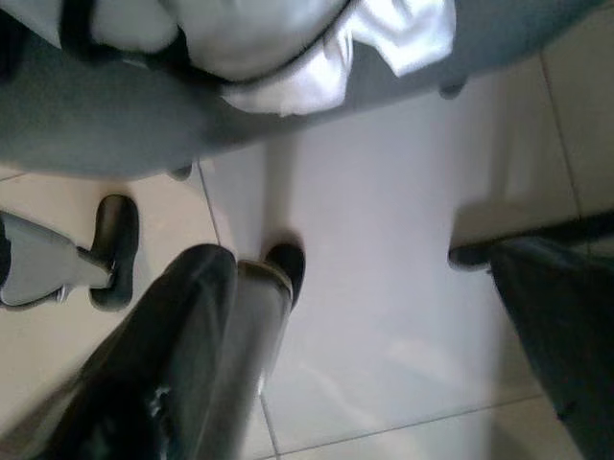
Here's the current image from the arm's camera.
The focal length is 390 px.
**Question:** In this picture, how far from the camera is the spot at (x=313, y=311)?
**Answer:** 62.8 centimeters

**Question:** Tell me if the spot at (x=25, y=128) is nearer to the camera than 50 centimeters.
**Answer:** yes

**Question:** depth of the spot at (x=321, y=401)
**Answer:** 64.0 centimeters

**Question:** For this photo, is the spot at (x=547, y=124) or the spot at (x=137, y=97) closer to the camera?
**Answer:** the spot at (x=137, y=97)

**Question:** Which of the spot at (x=483, y=20) and the spot at (x=567, y=208) is the camera farther from?
**Answer:** the spot at (x=567, y=208)

